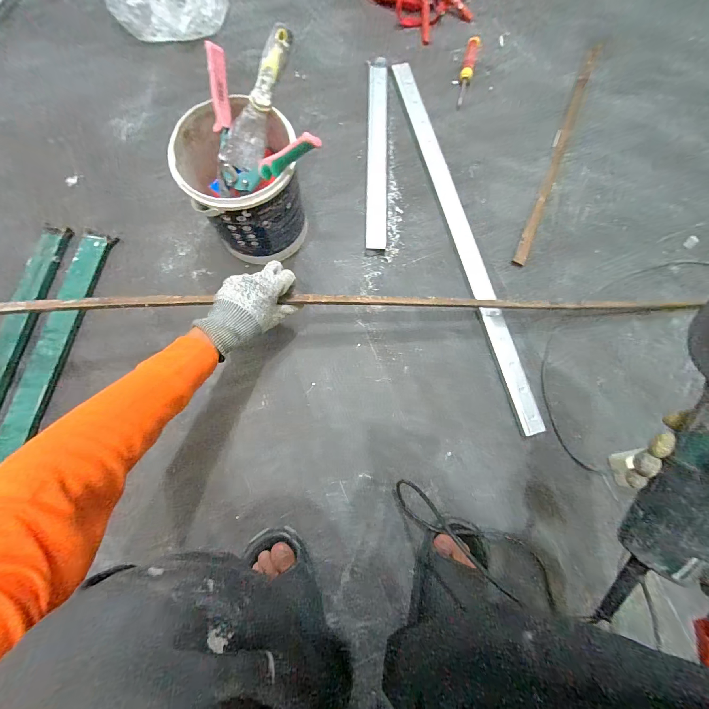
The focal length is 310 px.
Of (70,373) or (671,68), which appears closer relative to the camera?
(70,373)

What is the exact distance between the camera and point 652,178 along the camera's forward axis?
69.4cm

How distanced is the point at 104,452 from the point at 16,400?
1.437 feet

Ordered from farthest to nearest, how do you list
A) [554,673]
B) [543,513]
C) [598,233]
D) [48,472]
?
[598,233], [543,513], [554,673], [48,472]

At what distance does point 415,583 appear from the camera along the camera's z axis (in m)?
0.52

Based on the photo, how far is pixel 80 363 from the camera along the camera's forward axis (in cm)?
57.1

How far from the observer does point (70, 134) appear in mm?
640

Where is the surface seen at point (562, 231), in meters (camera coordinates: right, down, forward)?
(0.442, -0.261, 0.654)

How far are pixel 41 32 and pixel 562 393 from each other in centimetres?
133.1

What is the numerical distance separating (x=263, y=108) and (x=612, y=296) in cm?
76.0

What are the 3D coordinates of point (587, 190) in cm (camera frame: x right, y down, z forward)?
(51.6, -36.3, 67.9)

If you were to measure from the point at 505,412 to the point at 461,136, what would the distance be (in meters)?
0.62

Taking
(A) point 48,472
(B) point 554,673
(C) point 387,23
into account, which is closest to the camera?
(A) point 48,472

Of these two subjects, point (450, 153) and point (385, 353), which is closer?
point (385, 353)

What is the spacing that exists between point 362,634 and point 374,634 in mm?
19

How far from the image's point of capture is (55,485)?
0.24 m

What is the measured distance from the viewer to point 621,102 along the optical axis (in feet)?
2.54

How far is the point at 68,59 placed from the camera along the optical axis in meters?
0.66

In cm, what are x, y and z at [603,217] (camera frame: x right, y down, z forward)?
(53.6, -29.5, 66.2)

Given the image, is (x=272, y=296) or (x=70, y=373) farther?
(x=70, y=373)

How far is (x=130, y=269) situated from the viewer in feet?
1.97

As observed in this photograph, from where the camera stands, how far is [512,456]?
0.57m

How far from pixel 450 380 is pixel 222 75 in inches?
23.75
